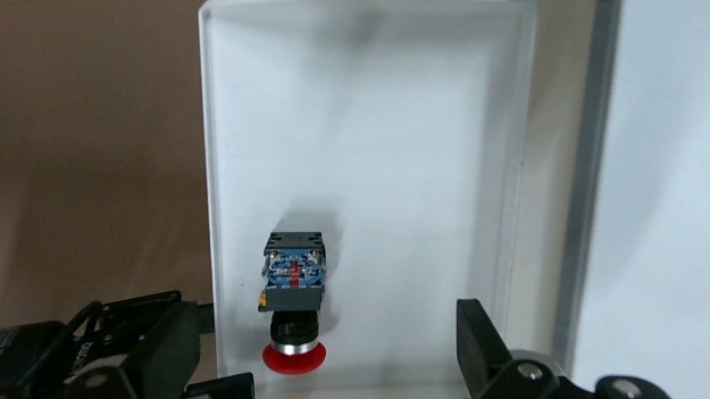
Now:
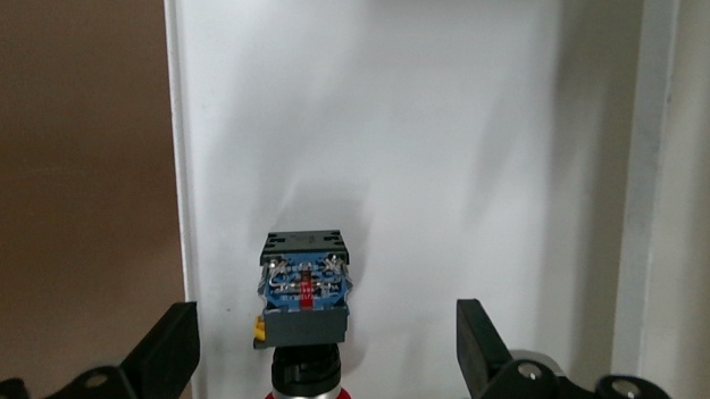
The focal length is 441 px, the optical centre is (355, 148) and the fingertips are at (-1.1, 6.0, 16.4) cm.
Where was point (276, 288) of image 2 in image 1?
[274, 271]
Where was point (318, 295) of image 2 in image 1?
[302, 277]
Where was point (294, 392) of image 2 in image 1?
[285, 342]
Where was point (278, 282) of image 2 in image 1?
[275, 268]
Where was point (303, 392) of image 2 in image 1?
[291, 342]
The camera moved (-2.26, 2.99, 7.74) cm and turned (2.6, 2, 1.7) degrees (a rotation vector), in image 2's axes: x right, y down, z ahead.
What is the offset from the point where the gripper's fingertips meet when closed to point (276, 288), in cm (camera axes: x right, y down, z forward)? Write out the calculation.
Match in image 1: (274, 271)
Lens distortion: small
Corrected for the turn = (274, 271) rotated by (-2.6, -2, -1.7) degrees = (261, 296)
Shift in x = 261 − 276 = -15 px
Pixels from centre = 261 − 355 = -94 px
Depth = (focal length × move right − pixels from centre × move ahead) ÷ shift = (441 × (-2.26) − (-94) × 7.74) ÷ (-15) = (-996.66 − (-727.56)) ÷ (-15) = -269.1 ÷ (-15) = 17.9 cm
Right of the camera = (x − centre x) × depth ÷ focal length = (276 − 355) × 17.9 ÷ 441 = -3.2 cm
Down from the camera = (y − centre y) × depth ÷ focal length = (288 − 148) × 17.9 ÷ 441 = 5.7 cm
Offset = (right, down, depth) − fingertips = (-3.2, 5.7, 17.9) − (-1.1, 6.0, 16.4) = (-2.1, -0.3, 1.5) cm
Would the fingertips close on that exact spot? no
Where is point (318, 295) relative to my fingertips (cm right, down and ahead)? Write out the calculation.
Match in image 1: (302, 277)
Lens distortion: small
Corrected for the turn = (302, 277) rotated by (-2.6, -2, -1.7) degrees = (290, 301)
Shift in x = 290 − 318 = -28 px
Pixels from centre = 290 − 355 = -65 px
Depth = (focal length × move right − pixels from centre × move ahead) ÷ shift = (441 × (-2.26) − (-65) × 7.74) ÷ (-28) = (-996.66 − (-503.1)) ÷ (-28) = -493.56 ÷ (-28) = 17.6 cm
Right of the camera = (x − centre x) × depth ÷ focal length = (318 − 355) × 17.6 ÷ 441 = -1.5 cm
Down from the camera = (y − centre y) × depth ÷ focal length = (295 − 148) × 17.6 ÷ 441 = 5.9 cm
Offset = (right, down, depth) − fingertips = (-1.5, 5.9, 17.6) − (-1.1, 6.0, 16.4) = (-0.4, -0.1, 1.2) cm
Would the fingertips close on that exact spot? maybe
